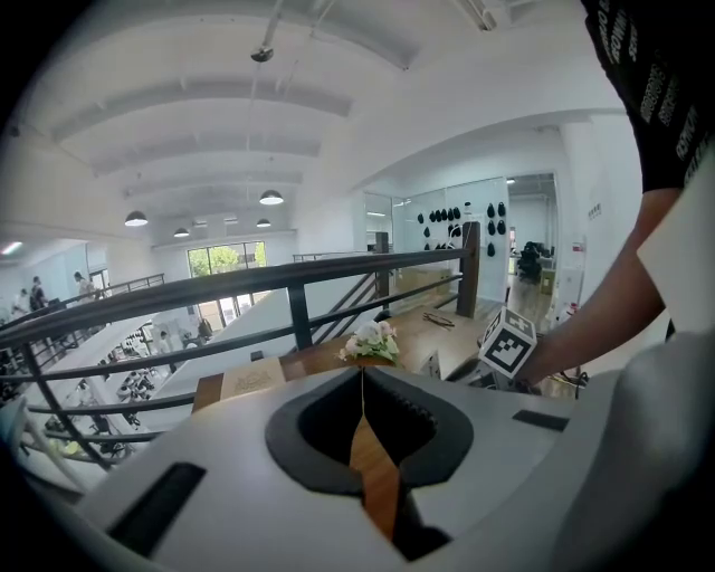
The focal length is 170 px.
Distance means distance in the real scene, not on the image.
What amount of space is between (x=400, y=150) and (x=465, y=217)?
2132 millimetres

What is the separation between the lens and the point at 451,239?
11.146ft

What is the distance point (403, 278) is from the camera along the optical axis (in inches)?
164.71

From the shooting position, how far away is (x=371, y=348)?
491mm

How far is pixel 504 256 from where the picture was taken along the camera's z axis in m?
2.594

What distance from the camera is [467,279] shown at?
1.463m

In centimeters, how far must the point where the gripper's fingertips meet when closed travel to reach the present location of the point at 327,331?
232.1

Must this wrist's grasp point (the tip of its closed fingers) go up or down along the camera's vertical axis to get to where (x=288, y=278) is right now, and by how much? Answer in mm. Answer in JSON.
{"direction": "up", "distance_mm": 73}

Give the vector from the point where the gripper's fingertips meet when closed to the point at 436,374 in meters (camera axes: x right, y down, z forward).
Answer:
(0.138, 0.119, 0.175)

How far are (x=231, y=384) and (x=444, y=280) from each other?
132.8cm

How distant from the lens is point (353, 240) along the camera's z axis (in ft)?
11.584

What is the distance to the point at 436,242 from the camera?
375.5 centimetres

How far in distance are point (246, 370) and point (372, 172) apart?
2.784 m

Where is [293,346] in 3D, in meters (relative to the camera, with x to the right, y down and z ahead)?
(-0.859, 0.809, 2.036)

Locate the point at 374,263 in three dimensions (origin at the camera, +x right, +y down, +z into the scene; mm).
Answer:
(68, -96, 748)

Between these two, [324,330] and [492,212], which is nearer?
[324,330]

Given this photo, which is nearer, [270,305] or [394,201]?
[270,305]

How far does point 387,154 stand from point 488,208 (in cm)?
222.0

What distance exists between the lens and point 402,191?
156.04 inches

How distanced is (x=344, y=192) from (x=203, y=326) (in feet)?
23.483

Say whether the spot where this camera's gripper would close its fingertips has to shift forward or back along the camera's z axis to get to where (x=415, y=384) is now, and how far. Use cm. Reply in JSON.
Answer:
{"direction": "back", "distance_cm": 2.8}

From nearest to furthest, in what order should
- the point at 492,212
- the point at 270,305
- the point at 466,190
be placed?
1. the point at 270,305
2. the point at 492,212
3. the point at 466,190

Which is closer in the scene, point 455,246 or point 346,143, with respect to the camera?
point 346,143

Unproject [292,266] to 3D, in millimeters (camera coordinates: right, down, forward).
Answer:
(-229, -62, 550)

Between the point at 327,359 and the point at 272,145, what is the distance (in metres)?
4.649

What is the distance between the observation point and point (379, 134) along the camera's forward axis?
199.9 centimetres

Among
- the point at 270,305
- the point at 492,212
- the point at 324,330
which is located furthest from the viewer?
the point at 492,212
